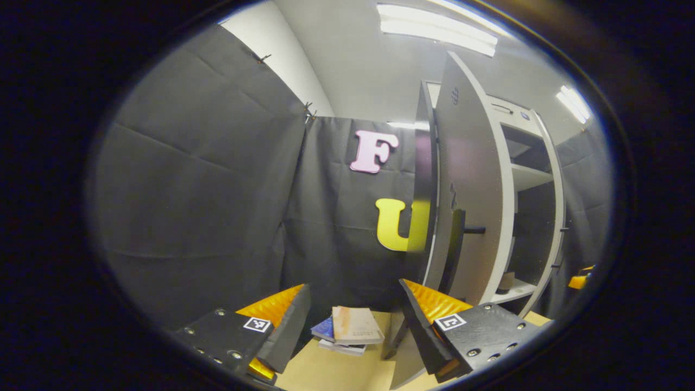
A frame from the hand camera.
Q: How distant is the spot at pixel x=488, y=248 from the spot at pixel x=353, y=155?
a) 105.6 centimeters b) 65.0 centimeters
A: a
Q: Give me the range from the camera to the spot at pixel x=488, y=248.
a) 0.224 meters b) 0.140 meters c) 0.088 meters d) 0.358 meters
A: b
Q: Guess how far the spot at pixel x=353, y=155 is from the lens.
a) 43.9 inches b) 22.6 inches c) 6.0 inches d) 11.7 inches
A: a
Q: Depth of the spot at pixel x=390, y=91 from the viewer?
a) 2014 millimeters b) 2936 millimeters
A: a
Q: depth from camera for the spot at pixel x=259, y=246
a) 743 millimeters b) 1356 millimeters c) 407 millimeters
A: a
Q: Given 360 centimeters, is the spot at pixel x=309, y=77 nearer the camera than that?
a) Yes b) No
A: a
